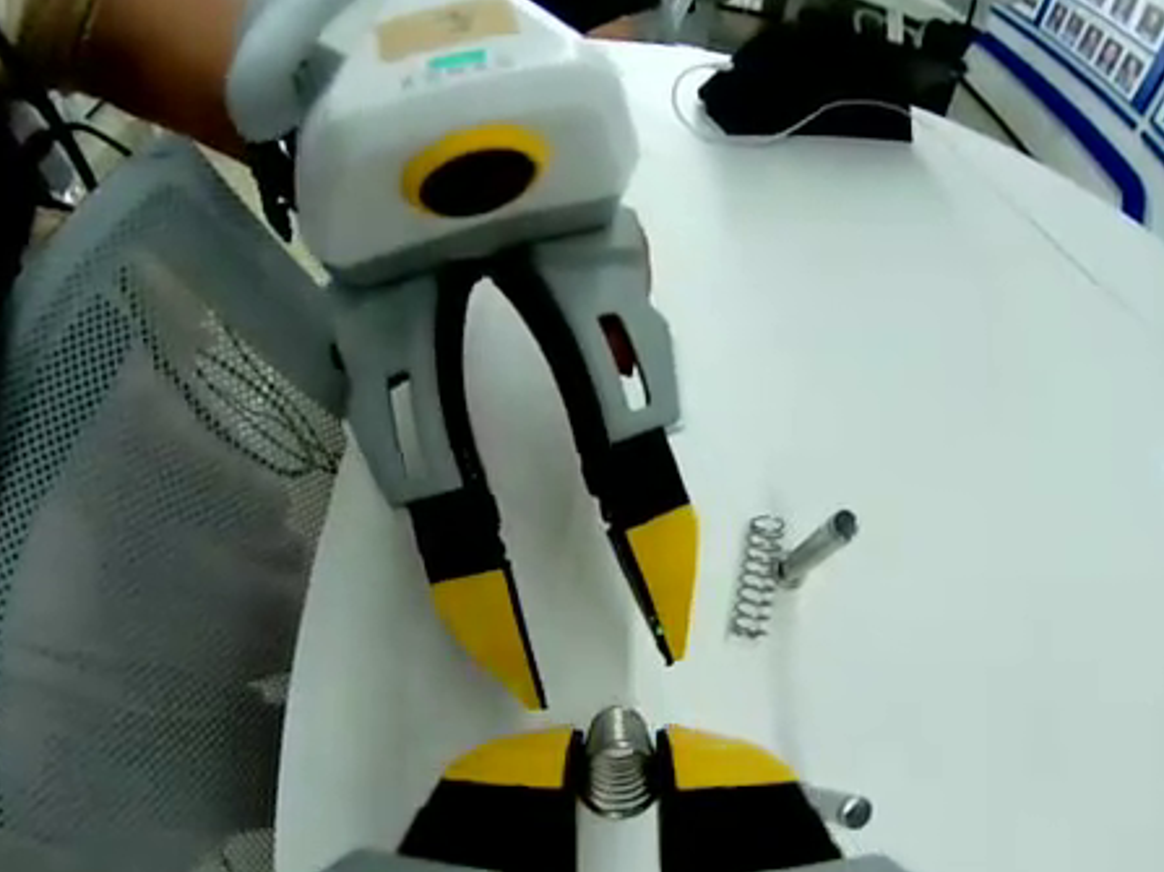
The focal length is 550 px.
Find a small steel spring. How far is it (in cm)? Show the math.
Pixel: (764, 537)
Endpoints: (749, 636), (767, 517)
Span in pixels = √((767 − 749)² + (636 − 517)²) = 120 px
Actual span ≈ 5.1 cm
Distance = focal length × actual span / span in pixels = 550 × 5.1 / 120 = 23.4 cm
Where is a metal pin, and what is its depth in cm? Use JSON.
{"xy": [839, 529], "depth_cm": 17.6}
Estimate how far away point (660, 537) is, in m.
0.146
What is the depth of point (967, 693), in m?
0.208
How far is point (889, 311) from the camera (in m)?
0.310
